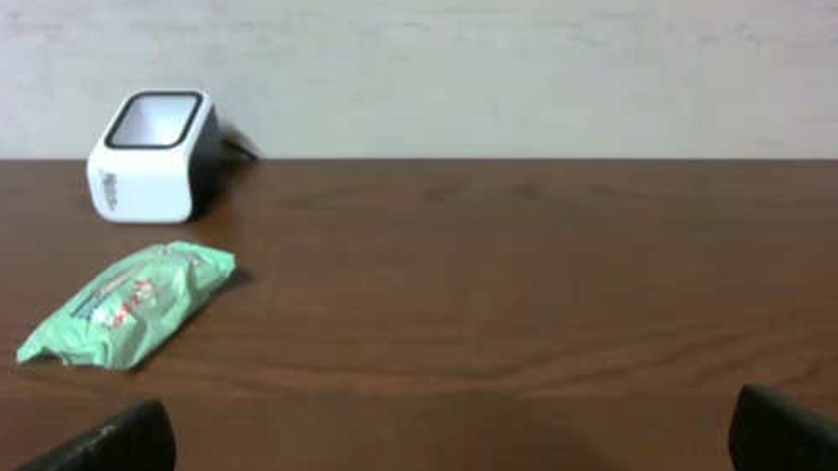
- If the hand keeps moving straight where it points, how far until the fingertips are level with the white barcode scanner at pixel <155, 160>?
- 14.7 inches.
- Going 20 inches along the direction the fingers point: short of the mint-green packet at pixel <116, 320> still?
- No.
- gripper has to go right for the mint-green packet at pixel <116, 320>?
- No.
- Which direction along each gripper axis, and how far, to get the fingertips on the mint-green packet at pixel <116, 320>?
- 7.6 inches to the left, 4.2 inches down, 8.0 inches forward.
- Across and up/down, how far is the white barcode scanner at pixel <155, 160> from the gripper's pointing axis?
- 9.4 inches to the left, 2.3 inches down.
